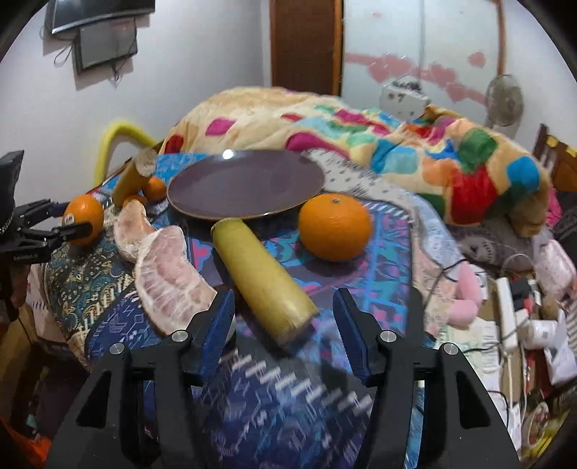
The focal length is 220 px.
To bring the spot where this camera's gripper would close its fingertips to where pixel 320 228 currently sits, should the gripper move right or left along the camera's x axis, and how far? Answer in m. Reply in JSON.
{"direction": "right", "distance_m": 0.028}

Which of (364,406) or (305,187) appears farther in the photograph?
(305,187)

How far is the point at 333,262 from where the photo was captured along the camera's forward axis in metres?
0.186

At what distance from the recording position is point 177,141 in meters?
0.673

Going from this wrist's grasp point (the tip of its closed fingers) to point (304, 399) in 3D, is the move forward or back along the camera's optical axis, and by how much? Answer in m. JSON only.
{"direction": "back", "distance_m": 0.023}

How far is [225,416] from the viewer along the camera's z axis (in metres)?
0.096

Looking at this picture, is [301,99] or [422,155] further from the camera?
[301,99]

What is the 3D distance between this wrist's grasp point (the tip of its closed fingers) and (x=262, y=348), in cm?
3.6

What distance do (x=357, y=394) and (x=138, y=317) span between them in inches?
6.43

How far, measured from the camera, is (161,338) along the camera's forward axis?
12.8cm

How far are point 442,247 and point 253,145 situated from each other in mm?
495

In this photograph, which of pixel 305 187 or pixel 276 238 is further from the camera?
pixel 305 187

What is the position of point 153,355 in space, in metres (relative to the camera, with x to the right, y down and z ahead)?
(-0.046, 0.042, 0.063)

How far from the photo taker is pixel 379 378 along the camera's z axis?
59 mm

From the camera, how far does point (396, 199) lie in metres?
0.251

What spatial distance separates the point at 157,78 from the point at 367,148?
58.44 inches

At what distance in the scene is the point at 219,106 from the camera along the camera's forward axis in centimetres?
67.2

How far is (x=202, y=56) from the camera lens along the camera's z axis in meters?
1.308

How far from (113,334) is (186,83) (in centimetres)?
184.9

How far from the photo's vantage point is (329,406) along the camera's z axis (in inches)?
4.01

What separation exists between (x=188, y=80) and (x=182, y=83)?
0.073m

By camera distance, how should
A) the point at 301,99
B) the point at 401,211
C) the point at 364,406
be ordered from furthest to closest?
1. the point at 301,99
2. the point at 401,211
3. the point at 364,406

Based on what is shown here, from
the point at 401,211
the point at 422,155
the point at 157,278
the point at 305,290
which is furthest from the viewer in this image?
the point at 422,155

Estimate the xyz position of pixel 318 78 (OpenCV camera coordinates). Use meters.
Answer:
(0.423, -1.855, 2.070)

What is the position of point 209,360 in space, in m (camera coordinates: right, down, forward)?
(-0.027, 0.045, 0.071)

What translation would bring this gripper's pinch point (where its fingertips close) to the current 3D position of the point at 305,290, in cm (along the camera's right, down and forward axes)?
(1.7, 0.2, 3.7)

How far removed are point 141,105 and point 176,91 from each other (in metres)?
0.349
